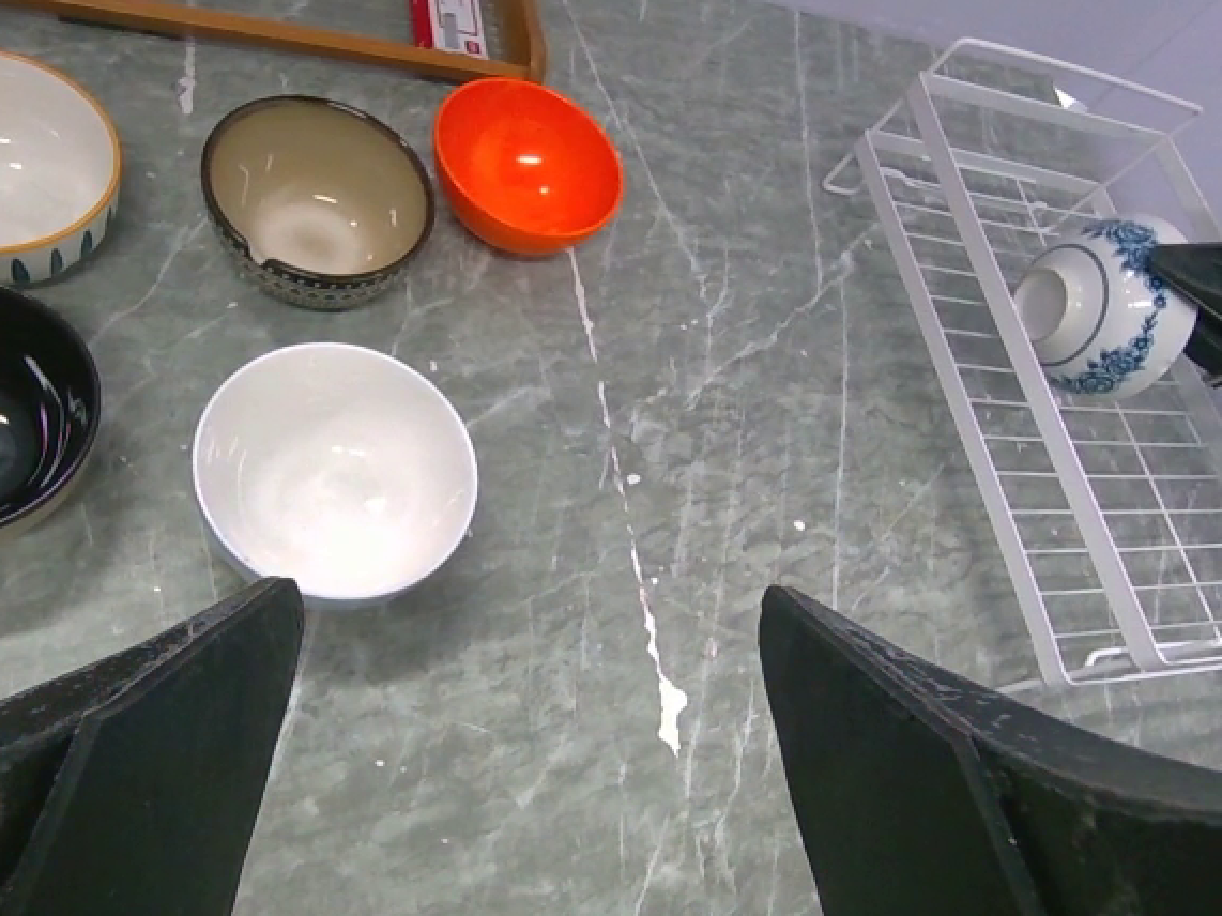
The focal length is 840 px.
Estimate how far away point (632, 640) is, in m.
0.438
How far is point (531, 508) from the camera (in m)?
0.448
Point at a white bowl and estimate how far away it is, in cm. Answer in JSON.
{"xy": [334, 459], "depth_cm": 40.0}
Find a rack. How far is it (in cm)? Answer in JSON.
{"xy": [996, 202], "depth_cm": 71.0}
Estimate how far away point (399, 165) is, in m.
0.438
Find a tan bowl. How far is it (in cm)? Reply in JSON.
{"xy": [315, 191], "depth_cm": 45.0}
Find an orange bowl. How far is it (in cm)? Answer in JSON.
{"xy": [529, 172], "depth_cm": 50.9}
